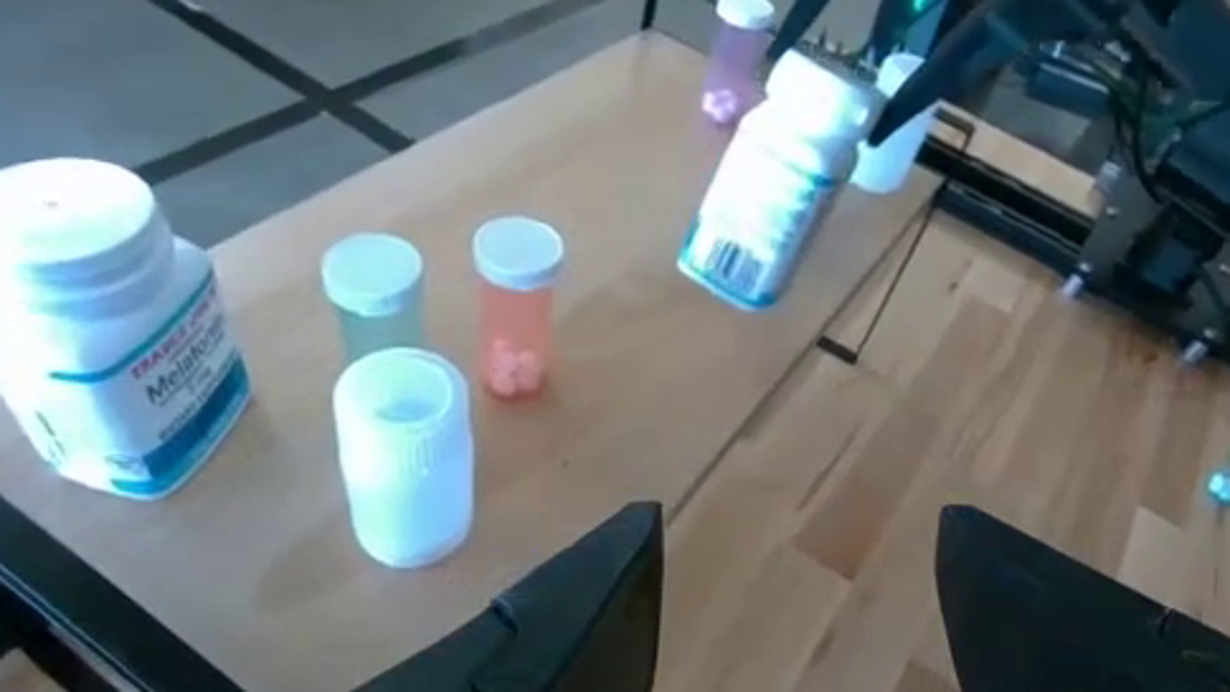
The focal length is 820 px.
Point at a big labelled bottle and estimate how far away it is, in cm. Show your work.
Location: (90, 320)
Edges: (3, 171), (198, 470)
Size in the image = sqrt((198 - 3)**2 + (470 - 171)**2) = 357 px
Real size ~ 8.9 cm
Distance = focal length * real size / size in the image = 820 * 8.9 / 357 = 20.4 cm
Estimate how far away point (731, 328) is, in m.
0.330
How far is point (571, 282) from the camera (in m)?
0.324
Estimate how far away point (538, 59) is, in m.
2.315
